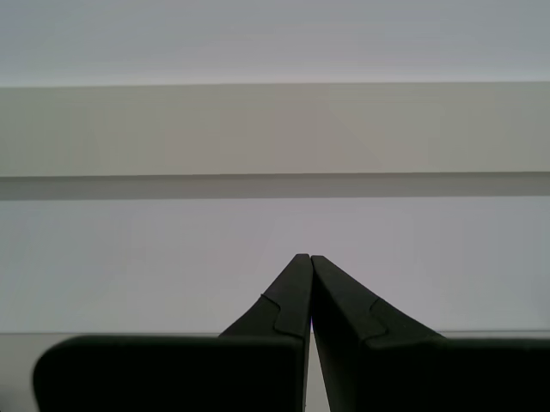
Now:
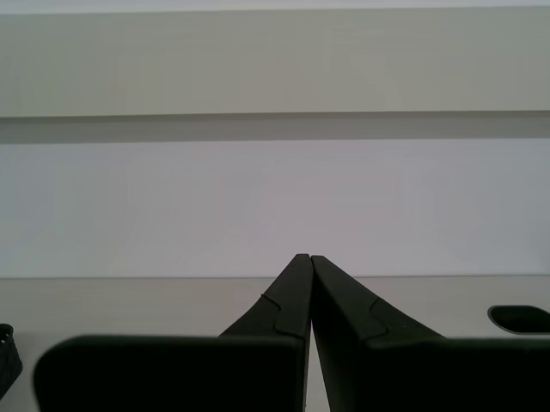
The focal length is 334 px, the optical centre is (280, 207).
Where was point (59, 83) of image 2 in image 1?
[62, 146]
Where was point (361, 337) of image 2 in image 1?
on the gripper
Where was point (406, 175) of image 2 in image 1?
[406, 231]
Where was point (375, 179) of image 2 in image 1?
[375, 236]
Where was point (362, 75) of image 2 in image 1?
[360, 140]
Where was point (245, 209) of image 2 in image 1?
[244, 264]
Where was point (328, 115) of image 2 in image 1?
[328, 174]
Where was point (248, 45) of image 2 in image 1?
[249, 112]
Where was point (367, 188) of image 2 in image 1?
[367, 244]
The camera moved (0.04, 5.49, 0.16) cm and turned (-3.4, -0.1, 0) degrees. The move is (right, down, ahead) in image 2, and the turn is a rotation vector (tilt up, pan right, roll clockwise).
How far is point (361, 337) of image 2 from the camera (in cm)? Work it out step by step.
Match in image 1: it moves with the camera, so can't triangulate
Depth by eye ~ 5.8 cm
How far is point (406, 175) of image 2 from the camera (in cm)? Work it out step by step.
Match in image 1: (406, 231)
Lens distortion: small
Without the rotation = (406, 231) rotated by (3.4, 0.1, 0) degrees = (406, 211)
Parallax in y = 211 - 175 = 36 px
Pixels from centre = 211 - 207 = 4 px
Depth = (focal length * move down - pixels from centre * move ahead) / parallax = (334 * 5.49 - 4 * 0.16) / 36 = (1833.66 - 0.64) / 36 = 1833.02 / 36 = 50.9 cm
